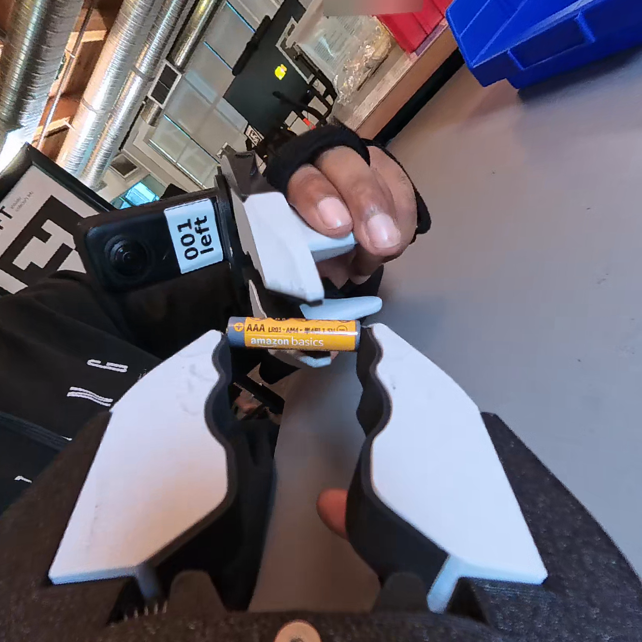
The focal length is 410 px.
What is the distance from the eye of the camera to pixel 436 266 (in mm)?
340

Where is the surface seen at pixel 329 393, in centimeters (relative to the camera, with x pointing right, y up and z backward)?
(0.5, -6.4, -33.8)

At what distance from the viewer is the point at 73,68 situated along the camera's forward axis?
4727mm

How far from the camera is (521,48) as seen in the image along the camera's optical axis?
0.373 meters

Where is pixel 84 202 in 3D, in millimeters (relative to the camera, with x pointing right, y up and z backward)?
(-420, 201, -720)

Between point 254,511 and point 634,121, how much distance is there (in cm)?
34.7

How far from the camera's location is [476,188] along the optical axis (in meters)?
0.379

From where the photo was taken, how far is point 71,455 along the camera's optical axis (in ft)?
0.248

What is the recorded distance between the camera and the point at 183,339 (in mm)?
433

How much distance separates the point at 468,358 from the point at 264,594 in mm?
188

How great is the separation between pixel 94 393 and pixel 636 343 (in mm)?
358

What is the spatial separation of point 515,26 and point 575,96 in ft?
0.448

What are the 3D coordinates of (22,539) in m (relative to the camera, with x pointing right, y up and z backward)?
(-0.048, -0.035, -0.060)

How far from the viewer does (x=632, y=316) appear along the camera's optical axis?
182mm

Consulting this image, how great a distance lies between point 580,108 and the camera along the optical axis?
0.330m

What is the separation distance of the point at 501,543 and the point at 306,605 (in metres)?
0.187

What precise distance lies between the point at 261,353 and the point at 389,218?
0.321m

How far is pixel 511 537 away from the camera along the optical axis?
0.211 ft
